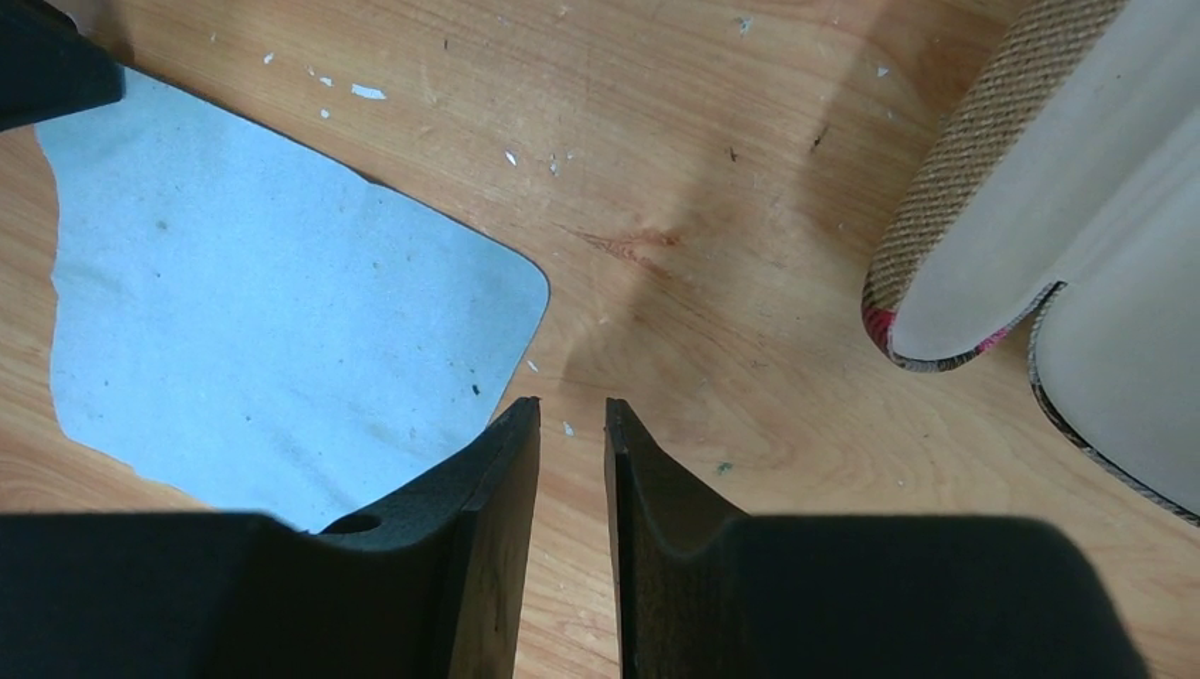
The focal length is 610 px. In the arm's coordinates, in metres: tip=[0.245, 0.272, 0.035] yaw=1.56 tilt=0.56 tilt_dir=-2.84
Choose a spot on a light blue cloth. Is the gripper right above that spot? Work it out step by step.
Light blue cloth: at (293, 318)
Going straight down, the gripper lands at: (584, 387)
Offset right in the image ≈ -0.085 m
Offset up in the image ≈ 0.015 m
Image right, in the arm's axes = (cos(yaw), sin(yaw)) = (cos(1.56), sin(1.56)) = (0.011, 1.000)
Image up, in the arm's axes = (-sin(yaw), cos(yaw)) = (-1.000, 0.011)
Move = offset right · image right + offset up · image up = -0.085 · (0.011, 1.000) + 0.015 · (-1.000, 0.011) = (-0.016, -0.085) m
New position = tip + move = (0.245, 0.272) + (-0.016, -0.085) = (0.229, 0.187) m
Distance to move = √((-0.016)² + (-0.085)²) = 0.086 m
Lined up (within 0.02 m)? 0.086 ≥ 0.02, so no
